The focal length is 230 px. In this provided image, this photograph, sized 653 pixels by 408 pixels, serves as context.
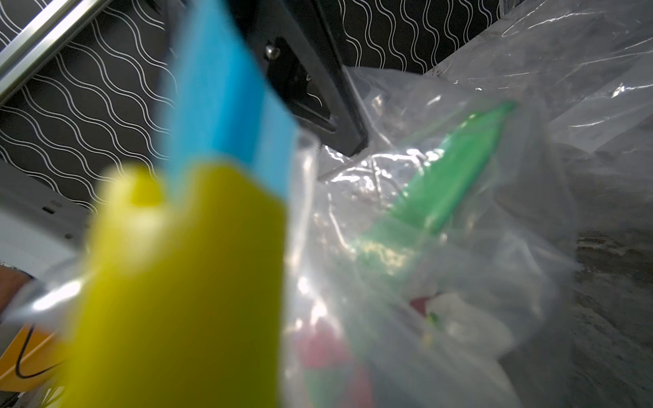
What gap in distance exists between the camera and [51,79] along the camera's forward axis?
38.1 cm

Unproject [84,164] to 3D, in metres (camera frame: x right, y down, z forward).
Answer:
(-0.464, -0.066, 0.454)

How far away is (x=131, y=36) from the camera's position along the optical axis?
0.382 meters

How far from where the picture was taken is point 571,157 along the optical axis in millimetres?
211

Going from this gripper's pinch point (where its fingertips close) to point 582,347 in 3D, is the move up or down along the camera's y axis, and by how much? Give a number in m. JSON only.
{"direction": "down", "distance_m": 0.033}

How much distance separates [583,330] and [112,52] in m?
0.645

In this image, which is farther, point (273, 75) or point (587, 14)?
point (587, 14)

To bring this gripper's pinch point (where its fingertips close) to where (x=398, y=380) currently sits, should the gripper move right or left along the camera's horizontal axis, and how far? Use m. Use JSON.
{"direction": "right", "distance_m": 0.021}

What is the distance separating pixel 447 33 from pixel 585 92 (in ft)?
1.154

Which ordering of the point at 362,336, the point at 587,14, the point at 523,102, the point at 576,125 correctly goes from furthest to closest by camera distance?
1. the point at 587,14
2. the point at 523,102
3. the point at 576,125
4. the point at 362,336

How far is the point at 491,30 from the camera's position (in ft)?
1.423

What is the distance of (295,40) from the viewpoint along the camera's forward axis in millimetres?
107

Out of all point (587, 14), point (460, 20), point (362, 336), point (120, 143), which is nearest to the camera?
point (362, 336)

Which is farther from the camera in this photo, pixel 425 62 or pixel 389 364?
pixel 425 62

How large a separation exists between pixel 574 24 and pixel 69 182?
900 mm

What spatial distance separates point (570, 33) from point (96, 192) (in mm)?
860

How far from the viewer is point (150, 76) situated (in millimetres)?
415

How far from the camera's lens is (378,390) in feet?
0.263

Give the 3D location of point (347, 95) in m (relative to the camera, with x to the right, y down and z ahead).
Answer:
(0.015, -0.050, 0.116)

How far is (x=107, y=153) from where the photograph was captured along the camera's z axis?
0.455 meters

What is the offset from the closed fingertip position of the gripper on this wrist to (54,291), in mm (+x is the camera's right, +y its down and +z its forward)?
(-234, 25, 108)

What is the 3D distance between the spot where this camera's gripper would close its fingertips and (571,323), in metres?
0.173

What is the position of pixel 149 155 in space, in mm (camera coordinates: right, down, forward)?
(-349, -87, 477)

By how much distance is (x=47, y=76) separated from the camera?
1.239ft

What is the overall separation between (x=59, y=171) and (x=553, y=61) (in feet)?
2.754

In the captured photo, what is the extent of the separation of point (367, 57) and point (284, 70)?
0.445 m

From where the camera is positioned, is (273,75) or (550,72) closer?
(273,75)
